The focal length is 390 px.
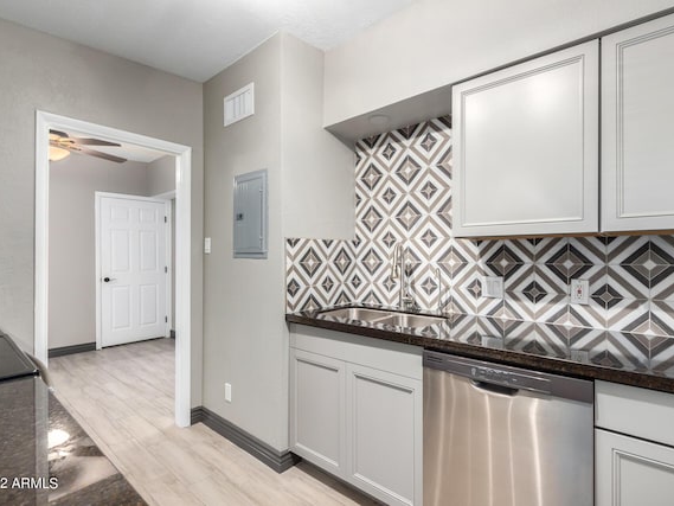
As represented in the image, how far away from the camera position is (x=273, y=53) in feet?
8.03

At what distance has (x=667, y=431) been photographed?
1.10m

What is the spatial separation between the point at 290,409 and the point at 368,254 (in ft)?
3.68

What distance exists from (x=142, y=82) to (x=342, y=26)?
1513mm

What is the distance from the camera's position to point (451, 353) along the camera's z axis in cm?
157

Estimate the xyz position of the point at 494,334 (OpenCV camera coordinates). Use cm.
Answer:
(70, 36, 167)

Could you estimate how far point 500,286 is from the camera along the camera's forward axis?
6.69 ft

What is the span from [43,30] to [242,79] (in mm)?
1146

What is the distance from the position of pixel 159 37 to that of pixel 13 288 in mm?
1716

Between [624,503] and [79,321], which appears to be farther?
[79,321]

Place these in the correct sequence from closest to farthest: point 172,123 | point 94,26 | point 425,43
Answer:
point 425,43 → point 94,26 → point 172,123

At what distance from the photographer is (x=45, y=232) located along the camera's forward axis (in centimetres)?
238

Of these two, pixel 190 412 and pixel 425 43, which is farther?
pixel 190 412

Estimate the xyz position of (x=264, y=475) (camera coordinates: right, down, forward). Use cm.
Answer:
(-42, 132, 230)

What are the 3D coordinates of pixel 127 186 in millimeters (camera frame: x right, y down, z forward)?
(-3007, -954, 5687)

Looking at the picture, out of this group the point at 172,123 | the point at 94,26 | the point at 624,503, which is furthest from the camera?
the point at 172,123

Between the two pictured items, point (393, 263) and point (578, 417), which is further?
point (393, 263)

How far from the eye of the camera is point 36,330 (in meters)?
2.34

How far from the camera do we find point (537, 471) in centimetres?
133

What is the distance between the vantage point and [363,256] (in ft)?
8.95

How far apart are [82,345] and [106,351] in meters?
0.29

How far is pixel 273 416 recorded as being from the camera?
2.41 meters

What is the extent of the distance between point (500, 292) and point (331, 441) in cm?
123
